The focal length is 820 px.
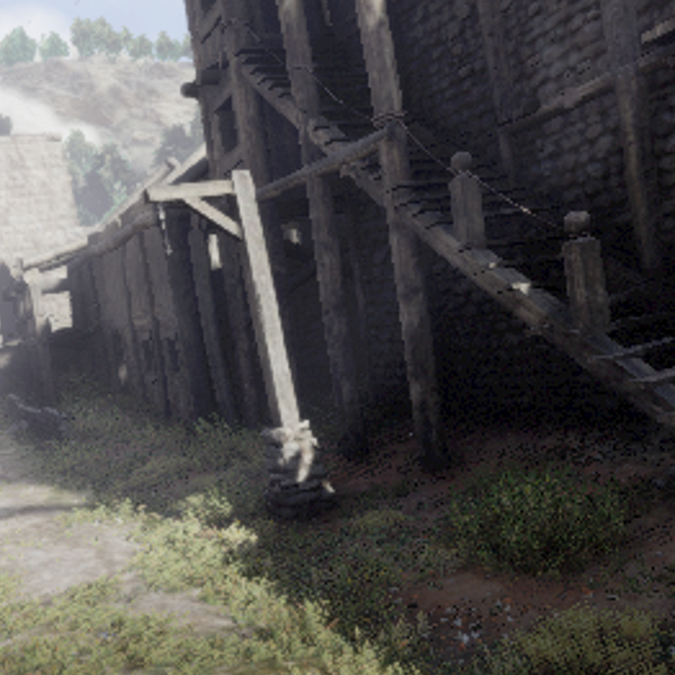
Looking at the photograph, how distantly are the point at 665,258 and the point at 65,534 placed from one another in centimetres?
927

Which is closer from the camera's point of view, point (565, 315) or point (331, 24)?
point (565, 315)

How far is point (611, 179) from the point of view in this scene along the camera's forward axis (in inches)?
458

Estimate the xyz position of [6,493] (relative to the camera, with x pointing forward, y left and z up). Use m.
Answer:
(15.71, 6.47, -3.08)

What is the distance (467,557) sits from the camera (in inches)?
330

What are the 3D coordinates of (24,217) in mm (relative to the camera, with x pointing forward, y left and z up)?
(39307, 14917, 5531)

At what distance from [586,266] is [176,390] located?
47.5 ft

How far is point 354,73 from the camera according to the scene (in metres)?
16.1

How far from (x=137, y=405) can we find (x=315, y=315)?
6739 millimetres

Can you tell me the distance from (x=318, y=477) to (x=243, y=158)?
24.8ft

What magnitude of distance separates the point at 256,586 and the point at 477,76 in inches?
365

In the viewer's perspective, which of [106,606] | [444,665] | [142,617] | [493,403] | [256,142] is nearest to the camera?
[444,665]

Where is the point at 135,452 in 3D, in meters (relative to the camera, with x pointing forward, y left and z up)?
(18.29, 4.58, -2.64)

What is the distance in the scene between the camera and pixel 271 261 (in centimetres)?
1635

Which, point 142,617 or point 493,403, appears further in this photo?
point 493,403

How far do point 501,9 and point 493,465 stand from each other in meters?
6.94

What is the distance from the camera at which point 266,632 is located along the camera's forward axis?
7.07 metres

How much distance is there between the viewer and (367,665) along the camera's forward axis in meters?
6.06

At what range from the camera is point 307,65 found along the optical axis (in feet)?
46.9

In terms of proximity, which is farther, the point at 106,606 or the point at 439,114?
the point at 439,114

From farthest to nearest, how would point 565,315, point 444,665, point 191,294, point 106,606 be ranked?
point 191,294, point 565,315, point 106,606, point 444,665

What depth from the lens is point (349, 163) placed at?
13.3m

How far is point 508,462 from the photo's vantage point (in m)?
11.4
